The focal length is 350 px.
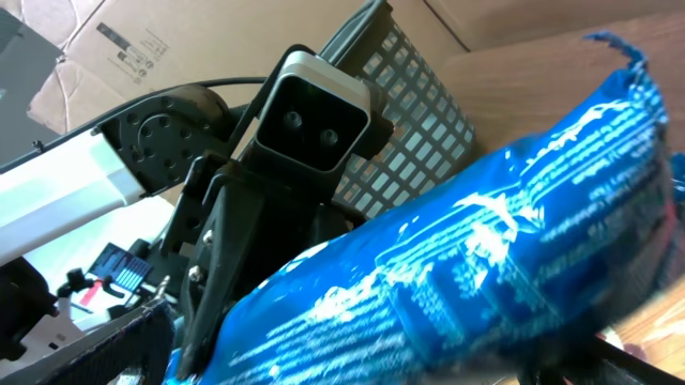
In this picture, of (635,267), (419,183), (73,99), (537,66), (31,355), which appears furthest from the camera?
(73,99)

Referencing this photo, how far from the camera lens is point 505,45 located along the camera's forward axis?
2.304 ft

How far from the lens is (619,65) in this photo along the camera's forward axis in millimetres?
434

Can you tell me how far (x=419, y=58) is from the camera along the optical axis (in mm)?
450

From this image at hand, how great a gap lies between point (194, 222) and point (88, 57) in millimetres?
893

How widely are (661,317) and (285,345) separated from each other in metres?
0.274

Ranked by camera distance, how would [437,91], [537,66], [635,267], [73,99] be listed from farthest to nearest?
1. [73,99]
2. [537,66]
3. [437,91]
4. [635,267]

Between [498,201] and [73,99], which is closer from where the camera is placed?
[498,201]

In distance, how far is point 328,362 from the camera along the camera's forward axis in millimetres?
70

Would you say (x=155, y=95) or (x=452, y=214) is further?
(x=155, y=95)

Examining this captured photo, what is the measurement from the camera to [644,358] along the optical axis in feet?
0.730

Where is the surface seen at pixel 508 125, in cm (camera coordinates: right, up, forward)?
(26.1, 10.1, 53.3)

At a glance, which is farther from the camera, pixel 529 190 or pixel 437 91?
pixel 437 91

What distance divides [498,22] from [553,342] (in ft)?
2.503

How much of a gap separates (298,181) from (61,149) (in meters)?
0.167

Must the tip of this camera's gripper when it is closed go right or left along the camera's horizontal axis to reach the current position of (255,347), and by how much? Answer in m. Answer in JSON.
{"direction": "left", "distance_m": 0.020}

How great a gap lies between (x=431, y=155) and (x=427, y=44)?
21.07 inches

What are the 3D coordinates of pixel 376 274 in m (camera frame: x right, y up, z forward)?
(0.007, -0.016, 0.068)

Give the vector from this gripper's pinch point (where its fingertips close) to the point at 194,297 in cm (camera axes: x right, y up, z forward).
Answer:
(-5.1, -0.3, 2.6)

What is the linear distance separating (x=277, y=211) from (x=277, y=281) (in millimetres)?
73

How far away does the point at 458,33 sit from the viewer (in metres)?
0.819

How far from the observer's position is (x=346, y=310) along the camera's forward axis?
69 millimetres

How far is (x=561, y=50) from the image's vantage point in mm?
545

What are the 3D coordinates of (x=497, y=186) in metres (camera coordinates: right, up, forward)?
(0.031, 0.001, 0.067)

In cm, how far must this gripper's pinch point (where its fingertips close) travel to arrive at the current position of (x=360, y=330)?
3.0

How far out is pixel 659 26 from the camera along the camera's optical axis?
0.423 m

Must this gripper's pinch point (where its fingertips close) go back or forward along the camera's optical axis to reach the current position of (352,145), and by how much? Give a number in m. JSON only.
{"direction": "forward", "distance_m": 0.068}
